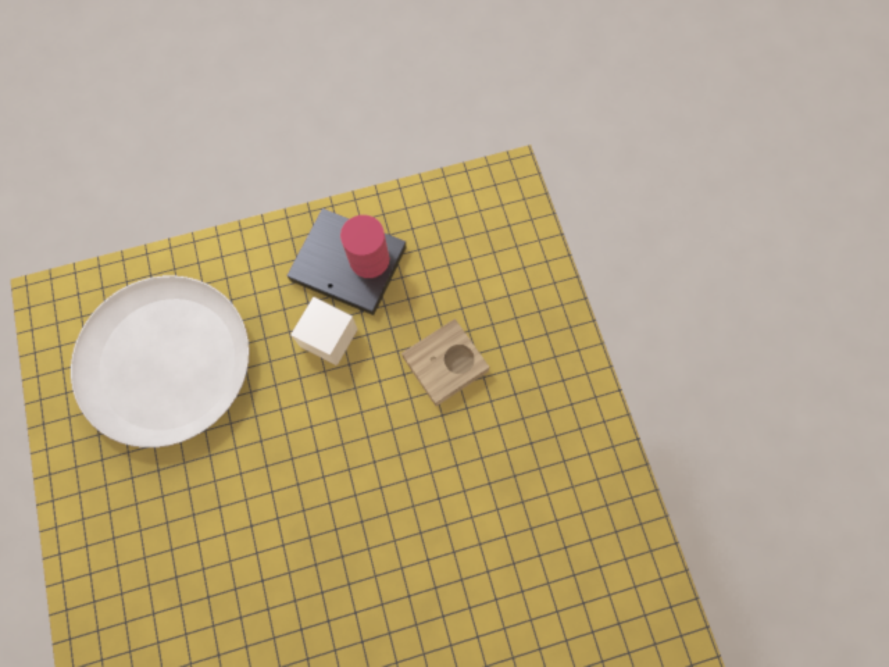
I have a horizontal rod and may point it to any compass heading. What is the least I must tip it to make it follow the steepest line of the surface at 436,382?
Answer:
roughly 0 deg
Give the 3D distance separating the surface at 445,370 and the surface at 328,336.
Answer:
roughly 12.6 centimetres
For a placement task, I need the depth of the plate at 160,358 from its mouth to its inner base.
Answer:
roughly 1.9 centimetres
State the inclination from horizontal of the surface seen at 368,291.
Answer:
roughly 0 deg
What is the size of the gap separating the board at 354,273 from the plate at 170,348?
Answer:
roughly 6.5 centimetres
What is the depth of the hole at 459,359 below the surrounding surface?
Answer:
roughly 1.8 centimetres
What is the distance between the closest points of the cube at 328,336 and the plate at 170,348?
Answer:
roughly 5.0 centimetres
